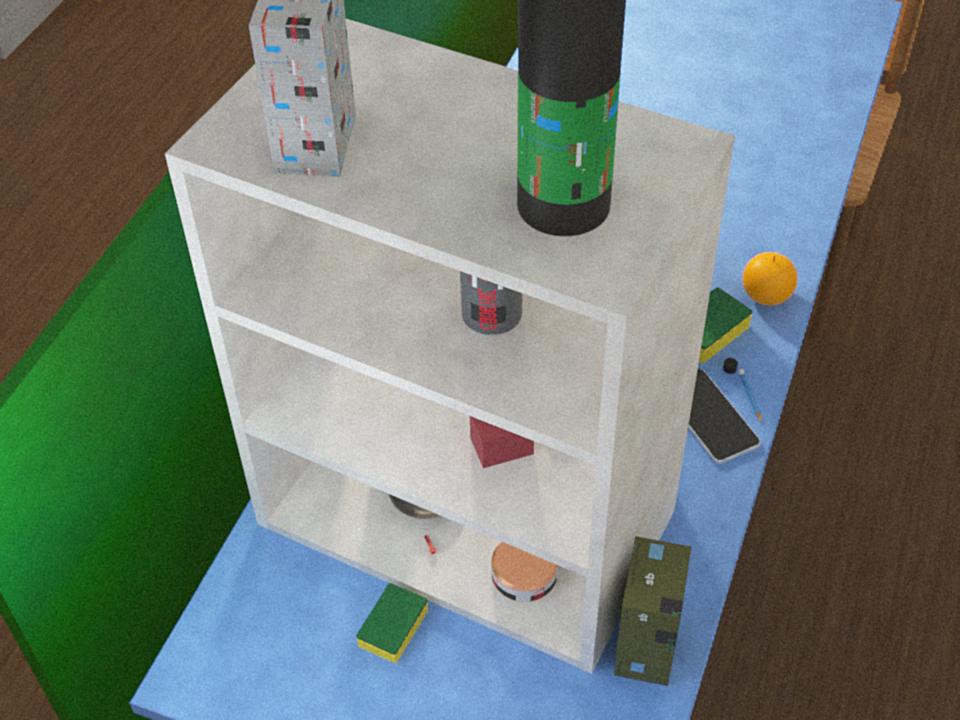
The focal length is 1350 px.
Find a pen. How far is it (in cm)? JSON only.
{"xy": [750, 393], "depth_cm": 194.3}
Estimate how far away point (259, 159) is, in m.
1.321
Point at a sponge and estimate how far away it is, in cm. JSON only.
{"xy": [392, 622], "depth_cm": 168.5}
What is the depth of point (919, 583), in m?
2.788
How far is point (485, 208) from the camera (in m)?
1.270
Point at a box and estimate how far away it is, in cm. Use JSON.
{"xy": [304, 83], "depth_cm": 122.0}
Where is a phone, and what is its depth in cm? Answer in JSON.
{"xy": [718, 423], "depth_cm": 190.8}
